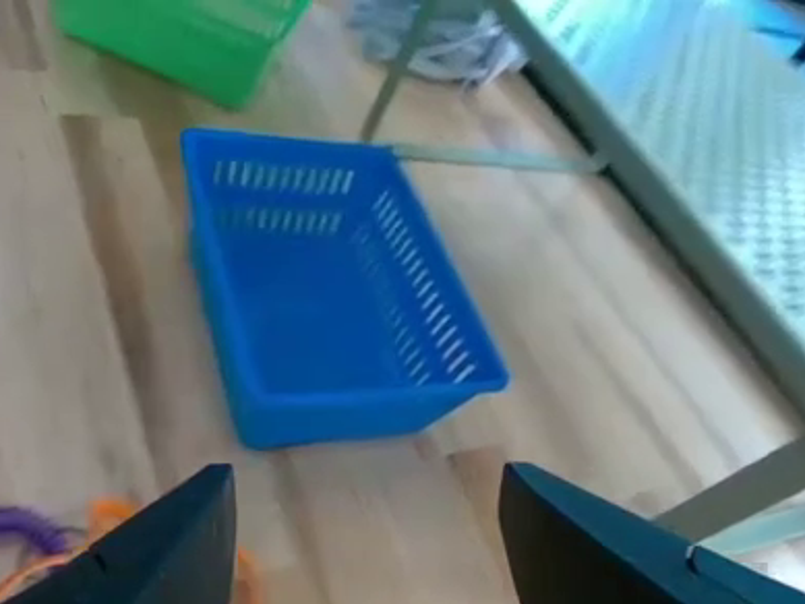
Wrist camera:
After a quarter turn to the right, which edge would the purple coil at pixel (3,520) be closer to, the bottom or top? top
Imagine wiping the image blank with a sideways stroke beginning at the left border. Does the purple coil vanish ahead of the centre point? yes
